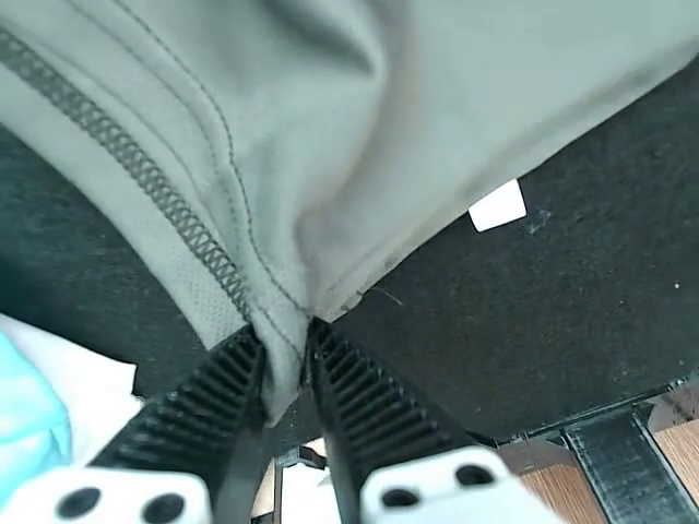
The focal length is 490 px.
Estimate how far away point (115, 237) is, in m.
0.15
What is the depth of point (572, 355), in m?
0.20
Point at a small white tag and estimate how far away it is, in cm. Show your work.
Location: (498, 205)
Opposite edges: (471, 217), (522, 196)
Apparent size = sqrt((522 - 471)^2 + (217 - 196)^2) = 55 px
Physical size ≈ 1.6 cm
Depth = focal length * physical size / apparent size = 490 * 1.6 / 55 = 14.3 cm
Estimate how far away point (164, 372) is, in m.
0.19
